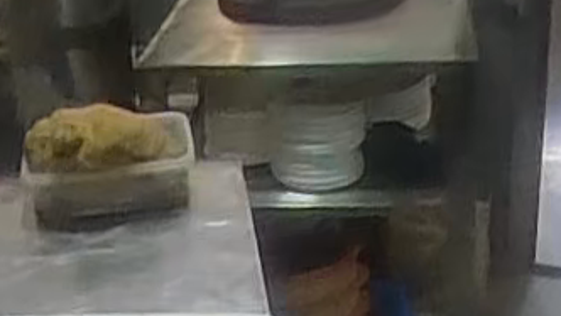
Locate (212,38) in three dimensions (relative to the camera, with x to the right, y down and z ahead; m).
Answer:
(-0.145, -0.255, 2.190)

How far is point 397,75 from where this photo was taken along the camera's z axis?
87.51 inches

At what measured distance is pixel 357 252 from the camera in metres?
2.428

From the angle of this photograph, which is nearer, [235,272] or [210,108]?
[235,272]

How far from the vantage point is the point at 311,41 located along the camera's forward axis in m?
2.218

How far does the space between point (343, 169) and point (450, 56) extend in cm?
33.6

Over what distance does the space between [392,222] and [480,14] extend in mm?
524

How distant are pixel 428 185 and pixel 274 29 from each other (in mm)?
488

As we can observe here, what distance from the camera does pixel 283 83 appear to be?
2180mm

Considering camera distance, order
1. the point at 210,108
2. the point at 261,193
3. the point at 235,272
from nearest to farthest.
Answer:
the point at 235,272
the point at 261,193
the point at 210,108

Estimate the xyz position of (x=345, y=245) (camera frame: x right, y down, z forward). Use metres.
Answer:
(0.149, 0.202, 2.380)

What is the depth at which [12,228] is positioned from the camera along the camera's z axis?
1296 mm

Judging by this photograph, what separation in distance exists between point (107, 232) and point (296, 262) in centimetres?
96.2

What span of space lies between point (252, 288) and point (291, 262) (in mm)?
924

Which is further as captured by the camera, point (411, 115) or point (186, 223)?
point (411, 115)

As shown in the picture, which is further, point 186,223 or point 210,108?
point 210,108

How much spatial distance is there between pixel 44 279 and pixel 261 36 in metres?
1.106

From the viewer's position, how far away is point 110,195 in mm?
1357

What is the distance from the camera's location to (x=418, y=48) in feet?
7.358

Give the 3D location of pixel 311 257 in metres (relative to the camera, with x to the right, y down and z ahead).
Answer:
(0.069, 0.220, 2.284)

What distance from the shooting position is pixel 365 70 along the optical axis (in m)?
2.206

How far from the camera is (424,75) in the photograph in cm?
217.2

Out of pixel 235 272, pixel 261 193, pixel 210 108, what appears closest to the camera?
pixel 235 272
